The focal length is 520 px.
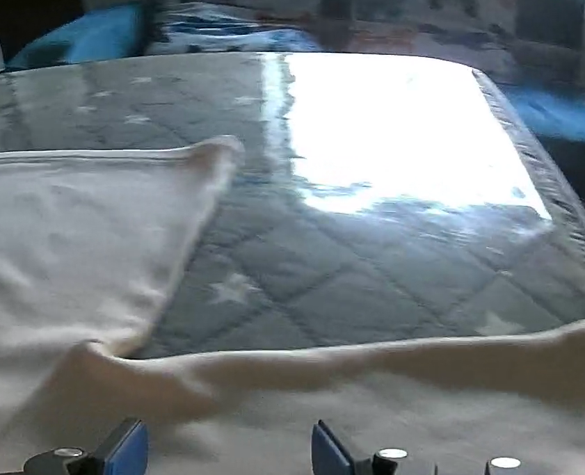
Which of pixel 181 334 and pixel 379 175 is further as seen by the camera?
pixel 379 175

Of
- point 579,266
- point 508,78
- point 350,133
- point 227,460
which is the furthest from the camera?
point 508,78

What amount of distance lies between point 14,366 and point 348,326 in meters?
0.15

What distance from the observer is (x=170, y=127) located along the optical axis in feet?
1.38

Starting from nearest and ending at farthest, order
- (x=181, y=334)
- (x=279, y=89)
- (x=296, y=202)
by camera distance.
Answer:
1. (x=181, y=334)
2. (x=296, y=202)
3. (x=279, y=89)

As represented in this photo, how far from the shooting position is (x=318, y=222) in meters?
0.30

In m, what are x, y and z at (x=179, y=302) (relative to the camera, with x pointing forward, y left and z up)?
(0.240, 0.053, -0.031)

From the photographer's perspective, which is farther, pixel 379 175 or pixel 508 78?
pixel 508 78

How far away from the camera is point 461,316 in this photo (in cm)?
23.4

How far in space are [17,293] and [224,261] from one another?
109 millimetres

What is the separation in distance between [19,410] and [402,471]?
0.481ft

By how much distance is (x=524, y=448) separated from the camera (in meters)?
0.17

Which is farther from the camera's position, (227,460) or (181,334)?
(181,334)

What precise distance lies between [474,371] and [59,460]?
0.16m

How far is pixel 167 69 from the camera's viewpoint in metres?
0.56

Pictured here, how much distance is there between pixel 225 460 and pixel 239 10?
5.900 feet

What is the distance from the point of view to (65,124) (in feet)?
1.45

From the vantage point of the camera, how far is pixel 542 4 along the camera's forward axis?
1.64 meters

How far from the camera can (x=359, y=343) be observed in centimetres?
22.0

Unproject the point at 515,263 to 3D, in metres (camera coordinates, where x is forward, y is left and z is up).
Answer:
(0.269, -0.123, -0.011)

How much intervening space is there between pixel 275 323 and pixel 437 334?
73 millimetres

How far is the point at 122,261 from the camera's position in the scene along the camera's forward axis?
255mm

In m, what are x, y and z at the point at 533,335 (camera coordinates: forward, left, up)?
(0.205, -0.105, -0.039)
